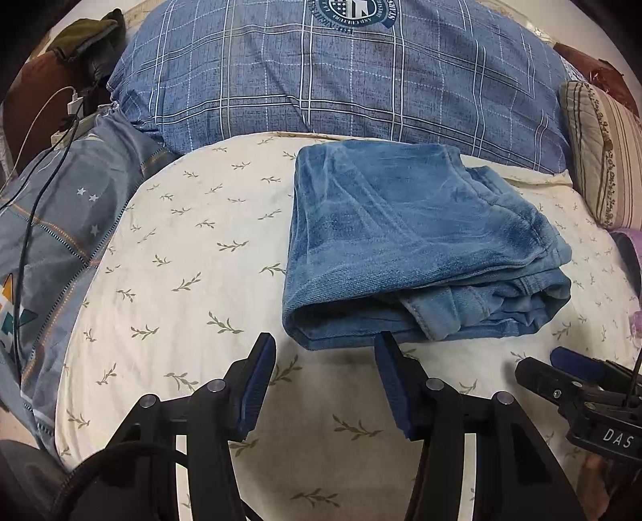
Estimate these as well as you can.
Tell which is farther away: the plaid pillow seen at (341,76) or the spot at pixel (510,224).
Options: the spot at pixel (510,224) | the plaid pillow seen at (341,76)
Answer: the plaid pillow seen at (341,76)
